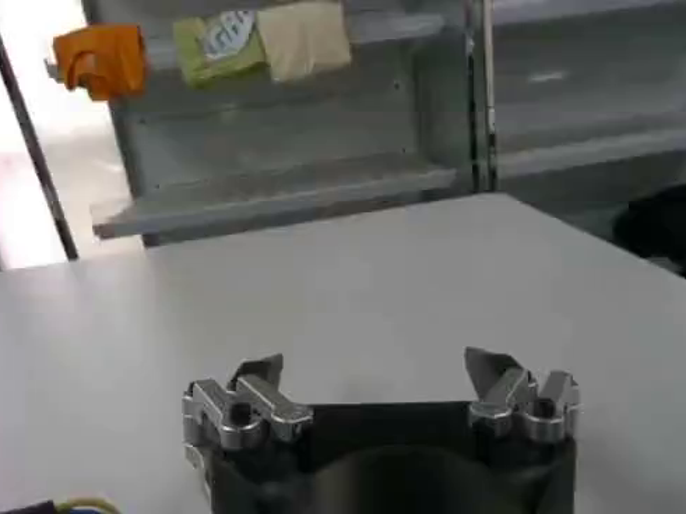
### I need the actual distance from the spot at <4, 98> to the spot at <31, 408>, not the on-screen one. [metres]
1.76

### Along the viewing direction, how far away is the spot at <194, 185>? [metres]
1.45

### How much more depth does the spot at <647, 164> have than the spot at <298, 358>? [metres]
1.29

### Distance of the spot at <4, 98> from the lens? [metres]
1.62

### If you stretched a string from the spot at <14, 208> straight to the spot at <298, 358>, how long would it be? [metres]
1.87

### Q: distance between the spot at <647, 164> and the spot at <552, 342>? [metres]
1.70

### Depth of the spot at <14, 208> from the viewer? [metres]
1.74

